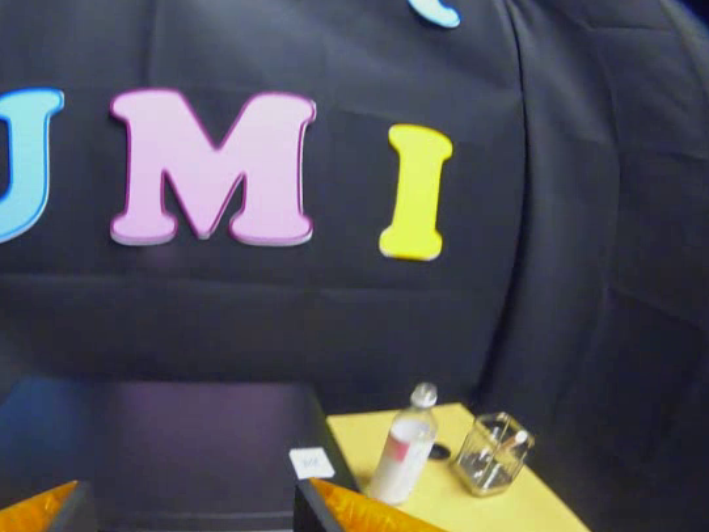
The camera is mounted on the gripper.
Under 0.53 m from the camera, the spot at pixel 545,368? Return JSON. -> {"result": false}
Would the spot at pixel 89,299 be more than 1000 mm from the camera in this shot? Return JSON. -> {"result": false}
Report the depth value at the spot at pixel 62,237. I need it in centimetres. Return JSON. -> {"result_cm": 65.8}
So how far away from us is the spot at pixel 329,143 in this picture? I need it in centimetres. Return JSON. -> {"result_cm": 84.1}
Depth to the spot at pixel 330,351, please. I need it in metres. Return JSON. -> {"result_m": 0.910}
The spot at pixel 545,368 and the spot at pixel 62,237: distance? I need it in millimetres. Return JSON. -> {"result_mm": 1119}
